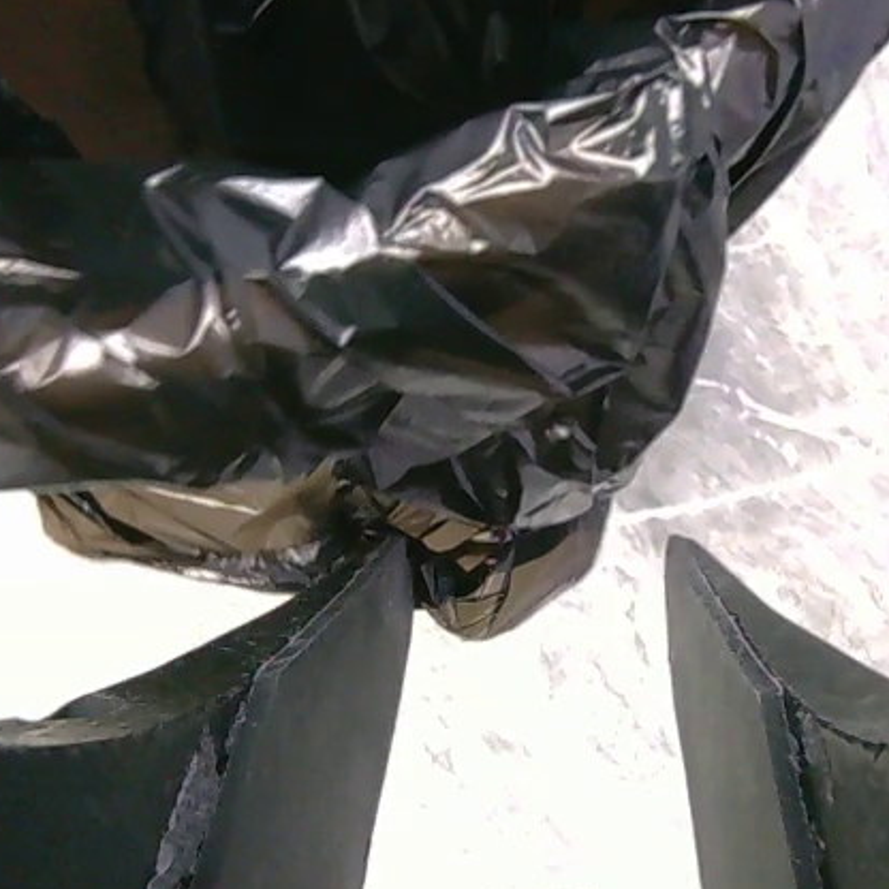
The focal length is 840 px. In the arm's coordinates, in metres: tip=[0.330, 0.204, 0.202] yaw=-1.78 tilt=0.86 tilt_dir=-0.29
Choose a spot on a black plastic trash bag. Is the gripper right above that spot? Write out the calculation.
Black plastic trash bag: at (518, 208)
Going straight down, the gripper lands at: (535, 554)
Error right in the picture ≈ -0.004 m
Error up in the picture ≈ 0.045 m
Picture right, in the arm's axes = (cos(yaw), sin(yaw)) = (cos(-1.78), sin(-1.78)) = (-0.208, -0.978)
Picture up, in the arm's axes = (-sin(yaw), cos(yaw)) = (0.978, -0.208)
Move = error right · picture right + error up · picture up = -0.004 · (-0.208, -0.978) + 0.045 · (0.978, -0.208) = (0.045, -0.005) m
Goal = tip + move = (0.330, 0.204) + (0.045, -0.005) = (0.375, 0.199) m
Distance to move = √(0.045² + (-0.005)²) = 0.045 m
Lined up (within 0.02 m)? 0.045 ≥ 0.02, so no
